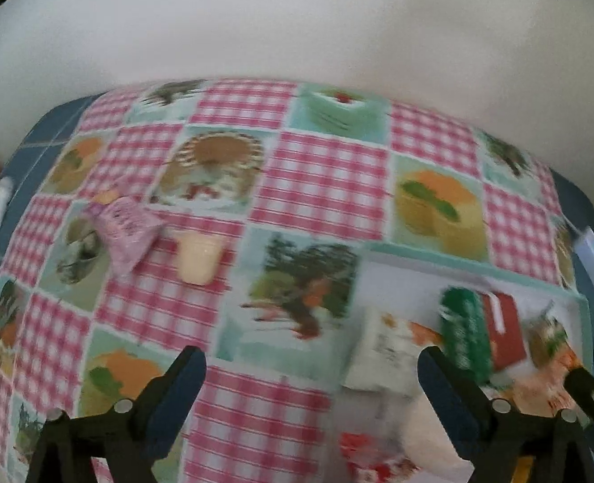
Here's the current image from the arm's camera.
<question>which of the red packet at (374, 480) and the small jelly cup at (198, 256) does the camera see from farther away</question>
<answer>the small jelly cup</answer>
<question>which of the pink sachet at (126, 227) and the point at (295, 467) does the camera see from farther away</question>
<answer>the pink sachet at (126, 227)</answer>
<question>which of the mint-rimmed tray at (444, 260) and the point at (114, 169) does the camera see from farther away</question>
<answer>the point at (114, 169)</answer>
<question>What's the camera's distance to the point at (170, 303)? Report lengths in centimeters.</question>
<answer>20.2 cm</answer>
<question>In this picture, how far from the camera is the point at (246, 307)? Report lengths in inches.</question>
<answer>7.9 in</answer>
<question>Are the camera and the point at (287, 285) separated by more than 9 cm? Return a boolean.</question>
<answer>true</answer>
